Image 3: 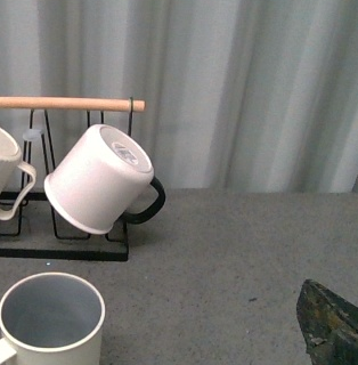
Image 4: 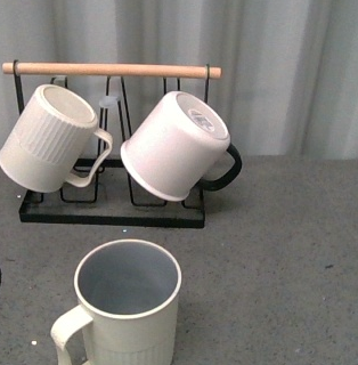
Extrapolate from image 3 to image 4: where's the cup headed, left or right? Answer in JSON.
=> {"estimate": "right"}
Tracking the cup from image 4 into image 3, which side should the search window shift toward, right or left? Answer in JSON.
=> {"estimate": "left"}
